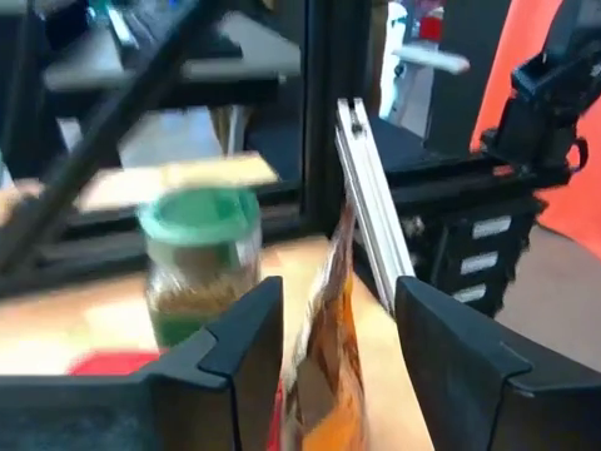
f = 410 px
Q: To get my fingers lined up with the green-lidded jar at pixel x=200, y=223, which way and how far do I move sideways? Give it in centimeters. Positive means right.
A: -4.7
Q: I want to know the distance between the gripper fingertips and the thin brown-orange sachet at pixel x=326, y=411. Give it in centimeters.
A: 4.5
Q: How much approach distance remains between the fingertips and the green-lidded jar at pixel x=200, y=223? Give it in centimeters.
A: 4.3
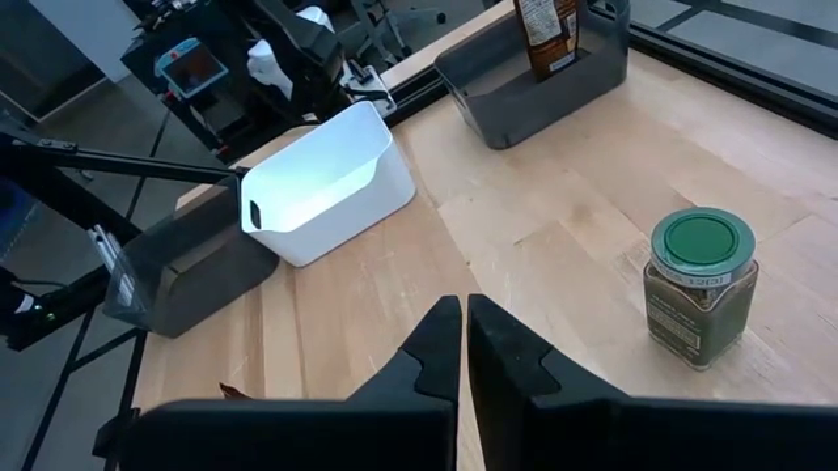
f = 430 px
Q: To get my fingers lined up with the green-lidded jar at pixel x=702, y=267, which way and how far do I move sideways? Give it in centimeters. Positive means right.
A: +12.6
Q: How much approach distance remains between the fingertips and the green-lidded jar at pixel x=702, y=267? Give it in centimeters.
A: 9.1
